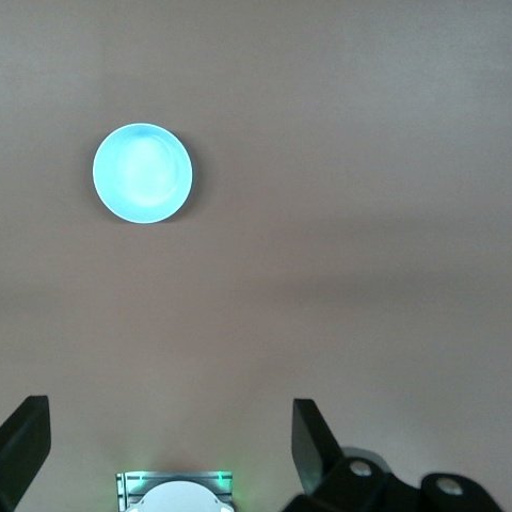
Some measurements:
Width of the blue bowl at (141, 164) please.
Approximately 4.8 in.
